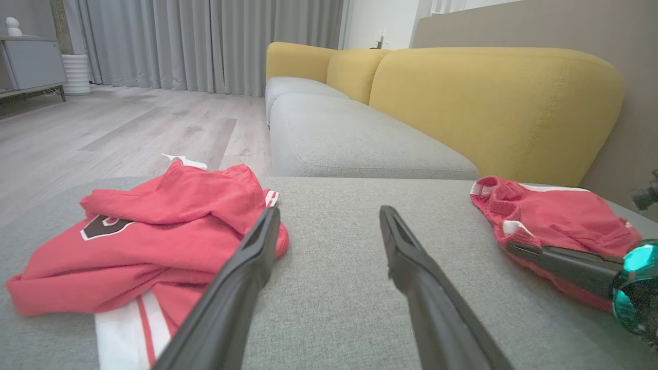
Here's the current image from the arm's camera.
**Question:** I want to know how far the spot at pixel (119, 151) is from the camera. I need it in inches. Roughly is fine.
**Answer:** 51 in

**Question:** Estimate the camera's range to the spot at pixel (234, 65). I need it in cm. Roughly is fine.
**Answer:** 320 cm

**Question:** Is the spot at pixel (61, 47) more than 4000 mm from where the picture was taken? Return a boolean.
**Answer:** false

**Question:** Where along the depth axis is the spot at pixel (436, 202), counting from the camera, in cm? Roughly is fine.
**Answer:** 37 cm

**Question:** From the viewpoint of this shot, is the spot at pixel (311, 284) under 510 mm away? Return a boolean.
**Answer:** true

